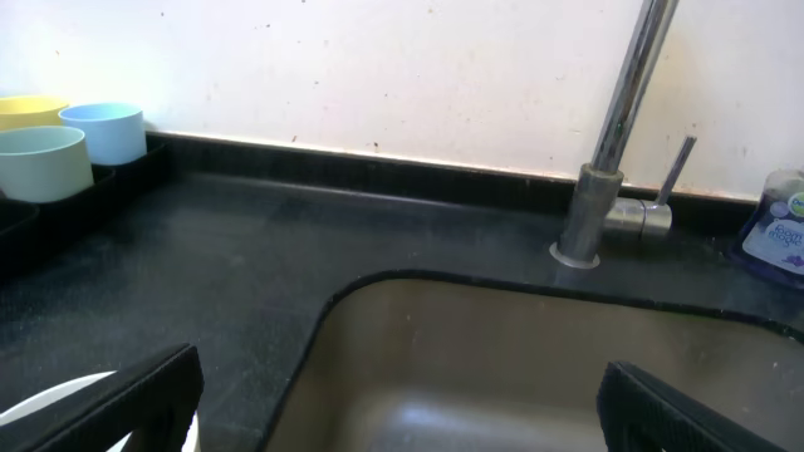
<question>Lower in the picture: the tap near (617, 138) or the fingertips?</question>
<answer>the fingertips</answer>
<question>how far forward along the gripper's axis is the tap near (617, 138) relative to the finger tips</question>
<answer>11.1 inches</answer>
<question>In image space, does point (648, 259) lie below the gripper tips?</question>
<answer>no</answer>
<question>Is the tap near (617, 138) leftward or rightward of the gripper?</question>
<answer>right</answer>
